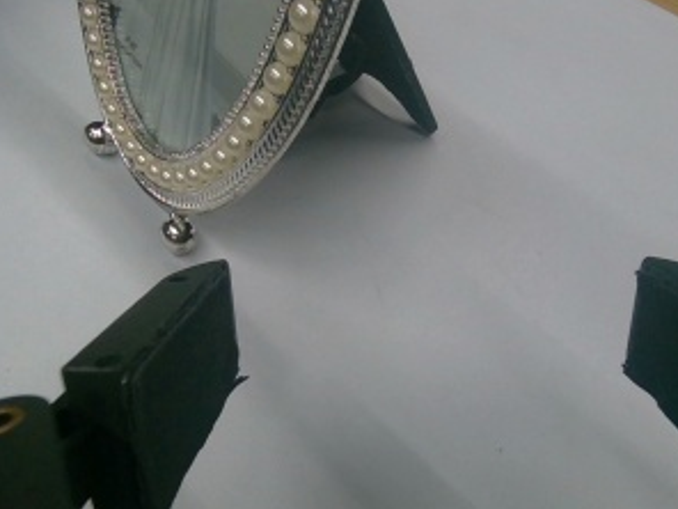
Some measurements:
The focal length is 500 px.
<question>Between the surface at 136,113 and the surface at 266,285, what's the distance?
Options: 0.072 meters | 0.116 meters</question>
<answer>0.072 meters</answer>
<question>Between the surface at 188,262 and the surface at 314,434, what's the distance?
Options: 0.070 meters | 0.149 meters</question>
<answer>0.070 meters</answer>
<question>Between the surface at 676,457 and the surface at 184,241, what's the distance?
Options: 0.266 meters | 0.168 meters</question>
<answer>0.168 meters</answer>
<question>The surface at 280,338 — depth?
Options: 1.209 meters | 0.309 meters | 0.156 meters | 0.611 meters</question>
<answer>0.156 meters</answer>
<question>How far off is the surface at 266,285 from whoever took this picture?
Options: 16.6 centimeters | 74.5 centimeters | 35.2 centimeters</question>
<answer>16.6 centimeters</answer>
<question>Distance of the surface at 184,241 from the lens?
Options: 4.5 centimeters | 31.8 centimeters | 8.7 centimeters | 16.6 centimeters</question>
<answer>16.6 centimeters</answer>
